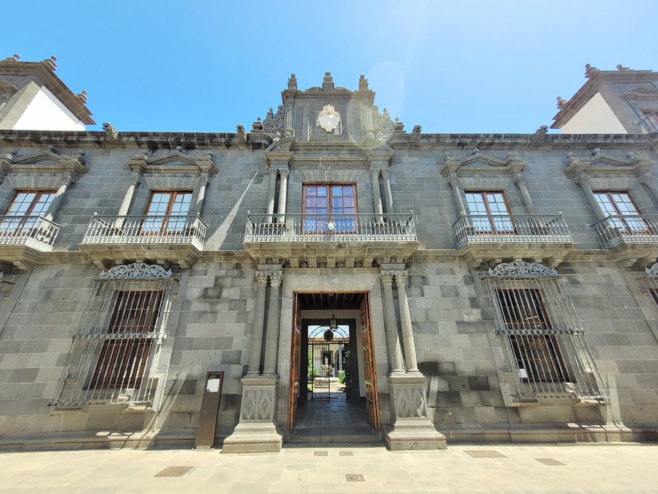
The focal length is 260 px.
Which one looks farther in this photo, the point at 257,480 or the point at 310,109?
the point at 310,109

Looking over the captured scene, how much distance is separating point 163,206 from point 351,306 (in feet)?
25.5

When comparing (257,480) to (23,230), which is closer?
(257,480)

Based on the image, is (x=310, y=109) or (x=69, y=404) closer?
(x=69, y=404)

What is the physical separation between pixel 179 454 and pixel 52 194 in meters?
9.06

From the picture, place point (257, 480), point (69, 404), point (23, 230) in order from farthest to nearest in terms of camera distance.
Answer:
point (23, 230), point (69, 404), point (257, 480)

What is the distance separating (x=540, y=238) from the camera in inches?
289

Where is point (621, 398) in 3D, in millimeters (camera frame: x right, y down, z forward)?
(7164, 3704, 6352)

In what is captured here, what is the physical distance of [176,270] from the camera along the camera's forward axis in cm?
736

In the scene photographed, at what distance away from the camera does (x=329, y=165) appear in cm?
906

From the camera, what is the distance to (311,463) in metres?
4.73

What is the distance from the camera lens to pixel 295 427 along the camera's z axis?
21.8 ft

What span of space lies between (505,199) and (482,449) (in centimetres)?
737

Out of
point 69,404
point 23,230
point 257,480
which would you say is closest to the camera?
point 257,480

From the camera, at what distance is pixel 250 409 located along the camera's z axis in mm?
5754

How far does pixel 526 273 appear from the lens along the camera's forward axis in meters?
7.21

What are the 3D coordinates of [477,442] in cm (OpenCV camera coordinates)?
(338, 443, 589)

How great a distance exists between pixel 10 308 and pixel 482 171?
14.6 m

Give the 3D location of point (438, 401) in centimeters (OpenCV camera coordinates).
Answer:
(265, 372, 627)

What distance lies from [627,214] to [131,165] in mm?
16762

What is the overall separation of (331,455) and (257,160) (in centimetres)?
863

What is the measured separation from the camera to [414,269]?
24.6 ft

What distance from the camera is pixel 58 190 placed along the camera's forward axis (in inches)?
331
